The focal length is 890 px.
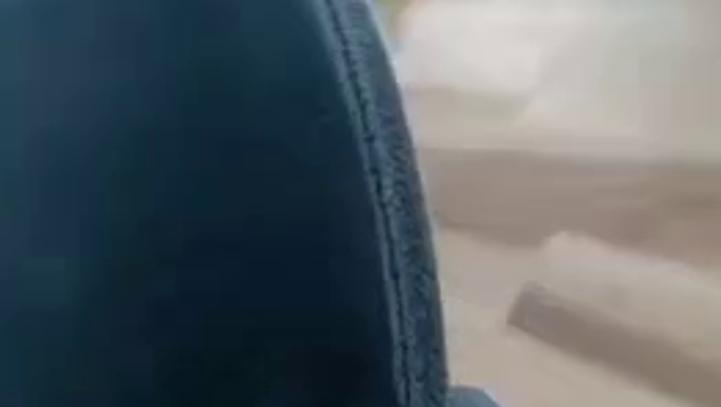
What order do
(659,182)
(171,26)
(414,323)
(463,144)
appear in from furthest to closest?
1. (463,144)
2. (659,182)
3. (171,26)
4. (414,323)

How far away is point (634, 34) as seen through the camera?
1.299ft

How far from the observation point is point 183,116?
0.521ft

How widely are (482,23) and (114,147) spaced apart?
337 mm

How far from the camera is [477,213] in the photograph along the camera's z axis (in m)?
0.41

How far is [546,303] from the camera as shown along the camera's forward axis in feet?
1.17

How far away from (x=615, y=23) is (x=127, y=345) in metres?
0.30

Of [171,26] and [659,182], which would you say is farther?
[659,182]

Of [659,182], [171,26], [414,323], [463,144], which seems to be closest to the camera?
[414,323]

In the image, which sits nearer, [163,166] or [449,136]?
[163,166]

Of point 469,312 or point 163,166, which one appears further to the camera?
point 469,312

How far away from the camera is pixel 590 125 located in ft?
1.27

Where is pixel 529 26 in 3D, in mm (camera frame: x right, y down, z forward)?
(83, -86, 448)

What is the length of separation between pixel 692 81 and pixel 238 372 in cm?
25.6

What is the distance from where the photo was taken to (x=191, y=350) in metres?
0.18

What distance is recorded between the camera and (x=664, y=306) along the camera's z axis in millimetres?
318

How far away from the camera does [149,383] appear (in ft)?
0.58

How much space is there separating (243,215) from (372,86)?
0.184ft

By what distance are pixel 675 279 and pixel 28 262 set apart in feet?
0.76

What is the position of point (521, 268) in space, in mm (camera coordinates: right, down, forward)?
(67, 27, 374)

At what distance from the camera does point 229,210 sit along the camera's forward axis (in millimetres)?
163

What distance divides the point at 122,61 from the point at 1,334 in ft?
0.21

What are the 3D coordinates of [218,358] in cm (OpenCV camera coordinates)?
(-2.8, 3.1, 17.4)
